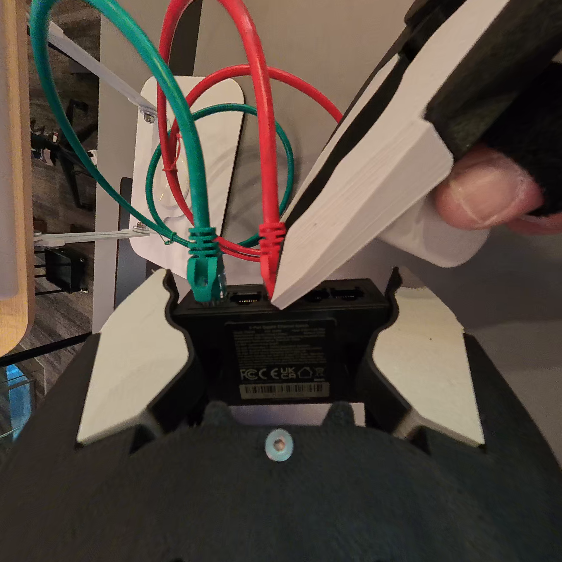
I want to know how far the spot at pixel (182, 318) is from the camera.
About 9.1 centimeters.
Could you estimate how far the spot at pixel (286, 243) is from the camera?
About 7.9 centimeters.
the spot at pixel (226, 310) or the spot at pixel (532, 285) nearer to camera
The spot at pixel (226, 310).
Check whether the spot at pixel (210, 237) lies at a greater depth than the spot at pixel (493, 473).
Yes.
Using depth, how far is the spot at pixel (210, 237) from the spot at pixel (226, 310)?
About 2.8 centimeters.
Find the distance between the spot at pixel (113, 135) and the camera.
About 33.9 centimeters.
